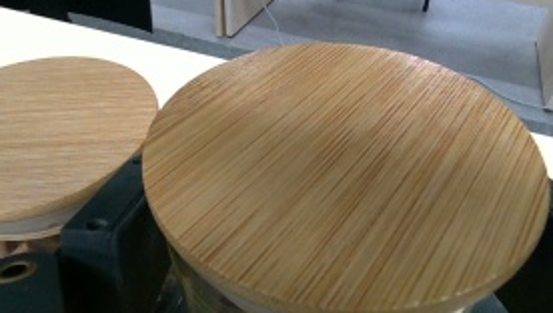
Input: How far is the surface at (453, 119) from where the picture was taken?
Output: I'd estimate 69 mm.
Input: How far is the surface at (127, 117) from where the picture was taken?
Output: I'd estimate 122 mm.
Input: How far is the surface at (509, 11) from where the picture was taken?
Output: I'd estimate 2051 mm.
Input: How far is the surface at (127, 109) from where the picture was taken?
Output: I'd estimate 124 mm.
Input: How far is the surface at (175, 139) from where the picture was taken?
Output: I'd estimate 65 mm.
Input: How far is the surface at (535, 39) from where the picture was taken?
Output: I'd estimate 1828 mm.
